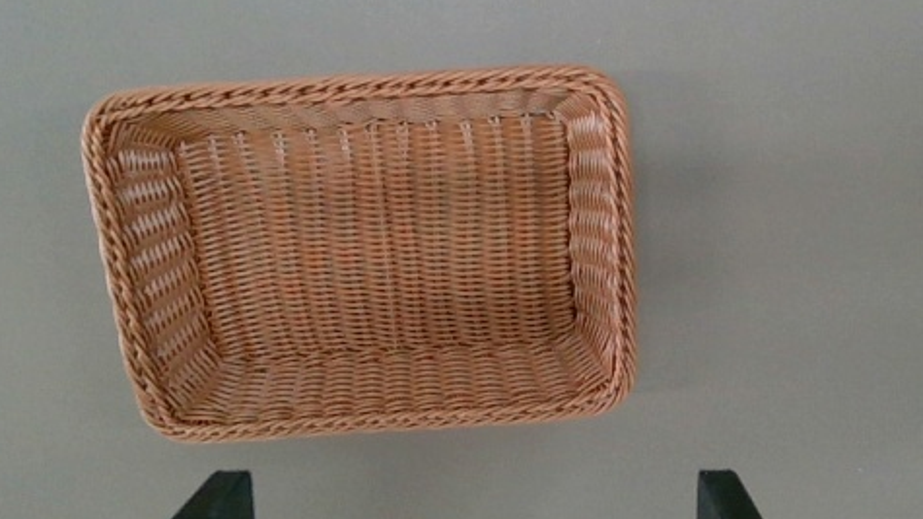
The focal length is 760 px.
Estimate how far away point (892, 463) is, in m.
0.616
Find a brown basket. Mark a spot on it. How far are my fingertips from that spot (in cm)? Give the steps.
Where the fingertips would meet: at (478, 488), depth ≈ 16.4 cm
Brown basket: at (391, 251), depth ≈ 55.2 cm
Ahead = object depth - fingertip depth = 55.2 - 16.4 = 38.8 cm
Right of the fingertips ≈ -8.8 cm
Down from the fingertips ≈ -2.7 cm
Distance = √(ahead² + right² + down²) = √(38.8² + (-8.8)² + (-2.7)²) = 39.9 cm
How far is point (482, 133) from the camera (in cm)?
53.2
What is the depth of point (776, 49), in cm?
53.2
